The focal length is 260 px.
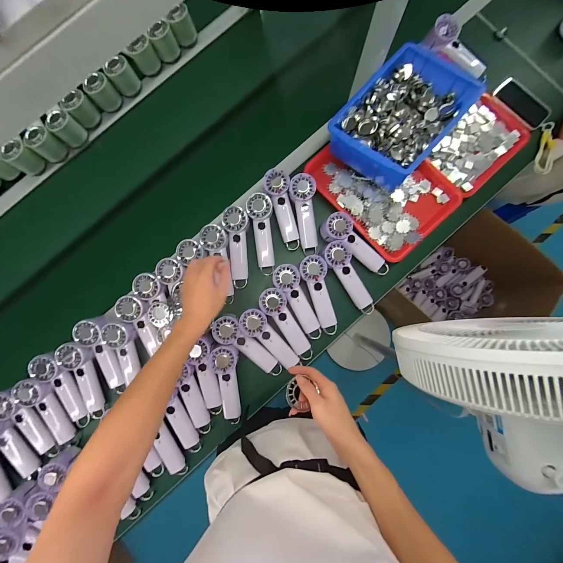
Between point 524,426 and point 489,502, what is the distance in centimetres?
147.9

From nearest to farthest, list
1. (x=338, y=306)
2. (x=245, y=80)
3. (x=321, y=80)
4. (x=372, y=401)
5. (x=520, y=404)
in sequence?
(x=520, y=404) → (x=338, y=306) → (x=321, y=80) → (x=245, y=80) → (x=372, y=401)

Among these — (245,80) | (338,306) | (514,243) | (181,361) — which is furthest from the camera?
(514,243)

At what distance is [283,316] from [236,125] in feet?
1.90

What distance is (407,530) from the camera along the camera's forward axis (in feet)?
1.05

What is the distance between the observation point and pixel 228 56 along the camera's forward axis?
77.2 cm

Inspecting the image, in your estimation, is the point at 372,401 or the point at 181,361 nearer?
the point at 181,361

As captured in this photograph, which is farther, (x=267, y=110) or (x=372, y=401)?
(x=372, y=401)

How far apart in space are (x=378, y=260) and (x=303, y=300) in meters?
0.21

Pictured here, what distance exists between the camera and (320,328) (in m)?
0.62

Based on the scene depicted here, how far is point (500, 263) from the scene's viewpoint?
114.1cm

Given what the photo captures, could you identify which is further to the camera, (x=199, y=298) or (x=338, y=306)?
(x=338, y=306)

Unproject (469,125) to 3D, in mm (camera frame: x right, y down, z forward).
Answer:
(487, -404, 677)

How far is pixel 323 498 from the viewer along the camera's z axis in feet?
1.08

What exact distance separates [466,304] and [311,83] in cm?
115.0

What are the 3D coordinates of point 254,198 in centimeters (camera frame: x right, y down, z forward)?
(-6.5, -19.6, 60.2)

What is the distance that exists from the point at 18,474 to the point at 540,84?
164.3 cm

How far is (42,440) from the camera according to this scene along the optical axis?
1.979 ft

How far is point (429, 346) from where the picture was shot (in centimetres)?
35.8

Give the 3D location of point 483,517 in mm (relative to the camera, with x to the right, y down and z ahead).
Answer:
(1022, 1196, 1328)

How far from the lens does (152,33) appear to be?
0.67 meters

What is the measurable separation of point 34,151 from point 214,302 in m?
0.68

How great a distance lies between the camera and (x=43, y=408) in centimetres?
59.5
